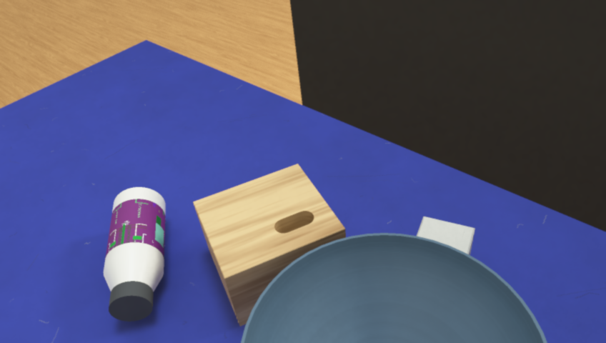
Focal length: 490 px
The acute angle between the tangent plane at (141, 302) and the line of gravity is 0 deg.
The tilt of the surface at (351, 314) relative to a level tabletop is 40 deg.
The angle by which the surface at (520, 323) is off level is 68 deg.
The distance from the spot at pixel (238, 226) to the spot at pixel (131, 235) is 8.8cm.
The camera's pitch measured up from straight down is 50 deg.
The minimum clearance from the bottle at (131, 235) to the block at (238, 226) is 3.2cm.
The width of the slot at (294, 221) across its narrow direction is 1.4cm.
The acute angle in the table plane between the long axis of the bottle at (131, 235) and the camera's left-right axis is 79 deg.
